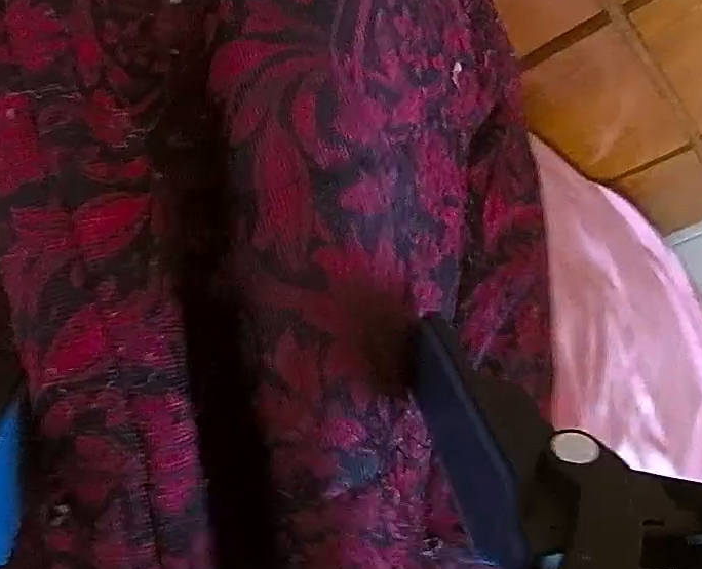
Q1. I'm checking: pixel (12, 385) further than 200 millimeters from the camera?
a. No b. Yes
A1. a. No

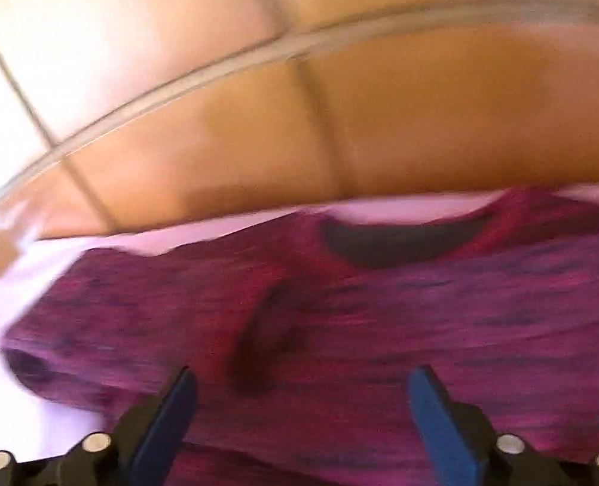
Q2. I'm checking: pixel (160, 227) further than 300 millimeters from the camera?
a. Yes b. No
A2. a. Yes

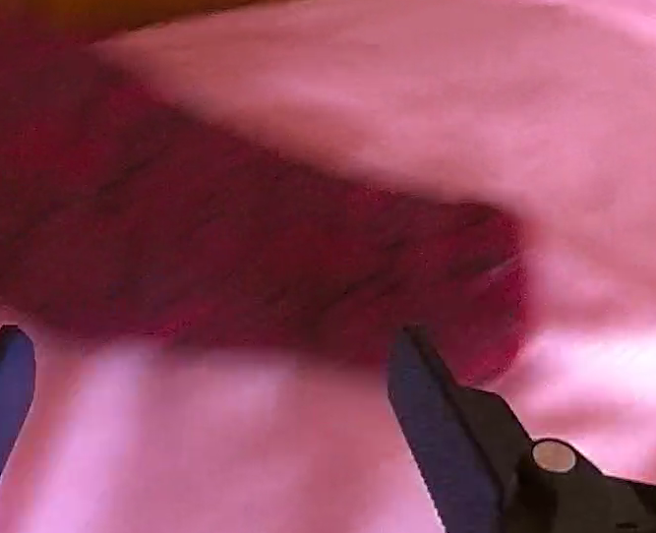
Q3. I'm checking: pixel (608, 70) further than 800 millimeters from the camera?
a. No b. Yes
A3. a. No

